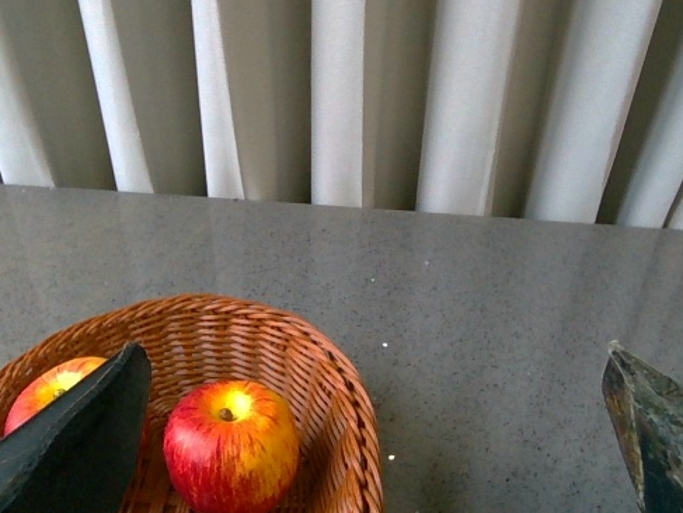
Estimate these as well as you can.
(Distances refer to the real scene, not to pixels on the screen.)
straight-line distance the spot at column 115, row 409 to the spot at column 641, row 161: 27.5 inches
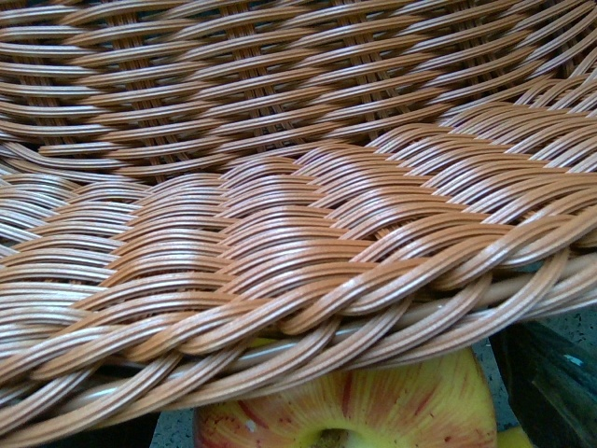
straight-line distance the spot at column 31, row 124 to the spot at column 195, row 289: 3.3 inches
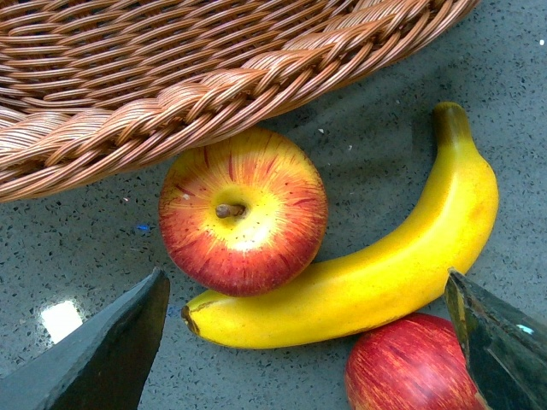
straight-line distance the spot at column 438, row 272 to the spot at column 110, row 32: 8.1 inches
